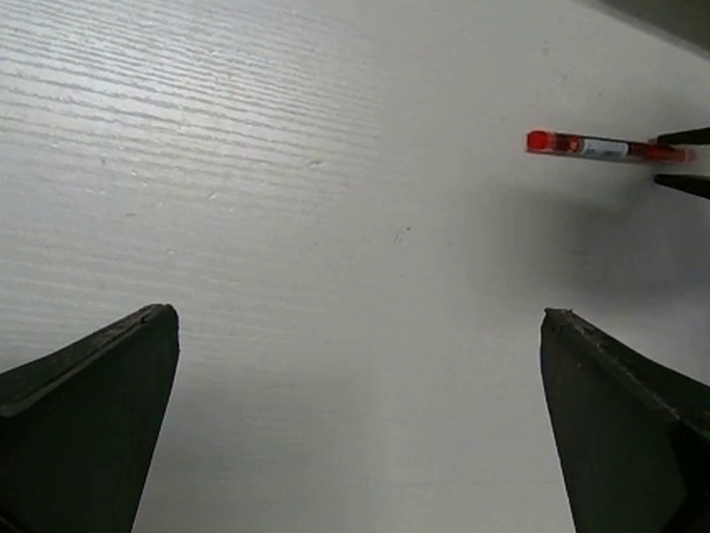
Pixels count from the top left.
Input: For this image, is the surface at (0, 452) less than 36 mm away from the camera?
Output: No
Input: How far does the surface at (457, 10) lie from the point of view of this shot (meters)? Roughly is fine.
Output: 0.29 m
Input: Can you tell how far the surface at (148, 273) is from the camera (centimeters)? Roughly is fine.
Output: 24 cm
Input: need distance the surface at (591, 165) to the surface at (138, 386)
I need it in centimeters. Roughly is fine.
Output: 27 cm
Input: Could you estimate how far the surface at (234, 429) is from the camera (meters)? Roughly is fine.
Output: 0.26 m
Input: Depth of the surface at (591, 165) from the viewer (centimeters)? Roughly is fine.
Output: 33 cm
